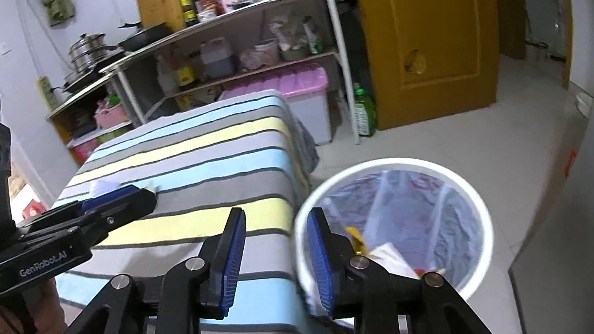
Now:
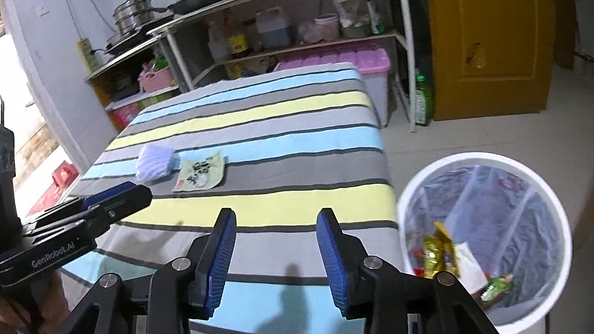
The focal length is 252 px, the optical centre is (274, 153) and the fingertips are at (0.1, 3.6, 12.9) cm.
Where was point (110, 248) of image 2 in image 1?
[84, 269]
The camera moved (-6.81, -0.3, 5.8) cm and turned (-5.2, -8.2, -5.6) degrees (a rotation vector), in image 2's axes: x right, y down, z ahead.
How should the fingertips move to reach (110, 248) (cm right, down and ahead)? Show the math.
In image 1: (84, 269)
Lens distortion: too large to triangulate
Depth by eye: about 25.7 cm
Right of the camera: about -21.1 cm
Down from the camera: about 12.2 cm
Offset = (right, down, depth) - fingertips = (-21.1, 12.2, 25.7) - (0.1, 3.6, 12.9) = (-21.2, 8.6, 12.8) cm
If I closed now, would that point be between the fingertips? no
